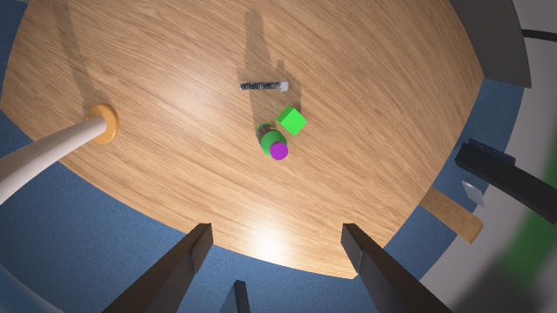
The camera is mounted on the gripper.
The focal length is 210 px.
closer to gripper tips (the bottle, the cube): The bottle.
forward reach from the jaw tips to the spot at pixel (209,11): 24.9cm.
wrist-cam vertical offset from the tool axis to the bolt: Up by 15.6cm.
the bolt side relative to gripper (left/right): Left.
alignment offset from the tool axis to the spot at pixel (209,11): Left by 13.6cm, then up by 31.2cm.
fingertip plane to the bolt: 29.6cm.
the spot at pixel (219,146) vertical offset from gripper line, end-effector frame: Up by 3.2cm.
